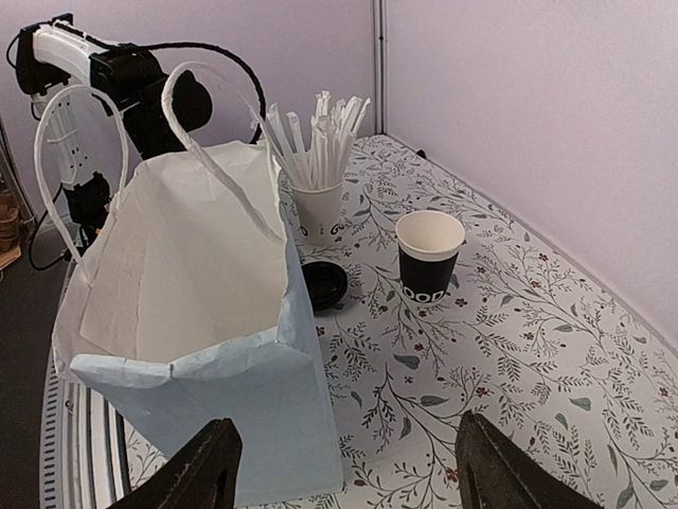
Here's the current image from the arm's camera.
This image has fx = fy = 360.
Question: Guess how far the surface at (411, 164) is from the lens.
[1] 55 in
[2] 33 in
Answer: 2

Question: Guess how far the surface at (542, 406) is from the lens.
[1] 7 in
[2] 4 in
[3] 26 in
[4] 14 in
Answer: 4

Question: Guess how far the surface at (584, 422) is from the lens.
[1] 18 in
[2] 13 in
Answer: 2

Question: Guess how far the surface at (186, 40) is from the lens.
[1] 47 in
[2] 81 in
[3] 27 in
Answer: 3

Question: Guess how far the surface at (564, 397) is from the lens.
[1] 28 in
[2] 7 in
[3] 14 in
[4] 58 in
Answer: 3

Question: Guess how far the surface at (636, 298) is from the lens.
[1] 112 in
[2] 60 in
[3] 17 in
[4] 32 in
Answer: 3

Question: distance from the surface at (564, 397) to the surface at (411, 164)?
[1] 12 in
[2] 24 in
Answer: 2

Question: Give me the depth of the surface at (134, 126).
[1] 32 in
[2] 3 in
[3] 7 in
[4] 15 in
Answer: 4

